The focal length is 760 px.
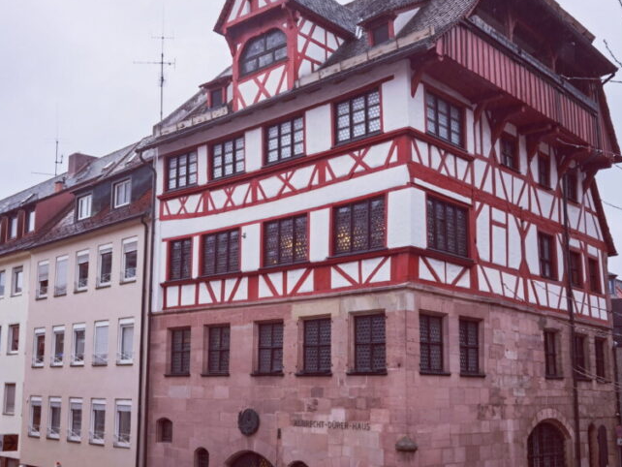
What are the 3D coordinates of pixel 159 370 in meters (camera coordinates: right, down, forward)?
(-5.04, 4.56, 24.94)

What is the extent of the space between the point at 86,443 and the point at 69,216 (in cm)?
1065

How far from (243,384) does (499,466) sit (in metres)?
7.28

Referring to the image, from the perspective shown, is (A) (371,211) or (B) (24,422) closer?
(A) (371,211)

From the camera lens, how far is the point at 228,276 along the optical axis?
23.1 m

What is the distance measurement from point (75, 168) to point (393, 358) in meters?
28.6

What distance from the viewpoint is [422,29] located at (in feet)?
63.0

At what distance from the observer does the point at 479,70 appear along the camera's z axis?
20.7 metres

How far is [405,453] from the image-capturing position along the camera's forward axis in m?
17.5

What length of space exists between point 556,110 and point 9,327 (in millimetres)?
24525

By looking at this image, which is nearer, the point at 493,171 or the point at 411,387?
the point at 411,387

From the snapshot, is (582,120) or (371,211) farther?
(582,120)

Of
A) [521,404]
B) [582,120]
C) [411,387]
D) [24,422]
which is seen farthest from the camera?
[24,422]

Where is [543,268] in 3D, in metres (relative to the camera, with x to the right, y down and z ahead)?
(7.14, 1.11, 24.23)

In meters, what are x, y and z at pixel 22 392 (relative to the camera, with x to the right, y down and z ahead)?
(-12.29, 6.80, 31.52)

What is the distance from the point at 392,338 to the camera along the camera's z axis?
18309 mm

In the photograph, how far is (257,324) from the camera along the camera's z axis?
22030 mm

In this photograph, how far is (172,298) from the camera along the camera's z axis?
25.1 metres

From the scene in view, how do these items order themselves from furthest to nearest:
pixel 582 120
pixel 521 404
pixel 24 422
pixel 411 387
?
pixel 24 422, pixel 582 120, pixel 521 404, pixel 411 387

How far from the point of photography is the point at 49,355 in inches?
1206

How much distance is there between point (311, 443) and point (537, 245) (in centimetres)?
957

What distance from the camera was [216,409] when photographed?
22609 mm

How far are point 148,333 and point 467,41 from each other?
45.0 feet
